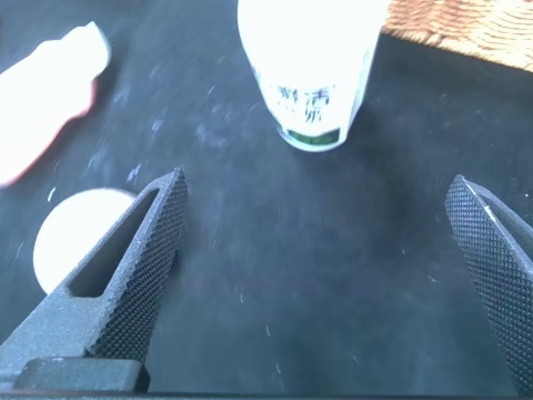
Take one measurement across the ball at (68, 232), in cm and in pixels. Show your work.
Real size ≈ 6.4 cm
Edge pixels: (34, 270), (109, 188)
Apparent size = √((109 − 34)² + (270 − 188)²) = 111 px
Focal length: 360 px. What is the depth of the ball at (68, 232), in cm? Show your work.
Distance from the camera = focal length × real size ÷ apparent size = 360 × 6.4 ÷ 111 = 20.8 cm
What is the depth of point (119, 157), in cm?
24.6
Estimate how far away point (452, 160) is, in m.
0.221
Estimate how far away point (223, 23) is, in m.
0.251
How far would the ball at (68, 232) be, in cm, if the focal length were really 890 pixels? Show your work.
Distance from the camera = focal length × real size ÷ apparent size = 890 × 6.4 ÷ 111 = 51.3 cm
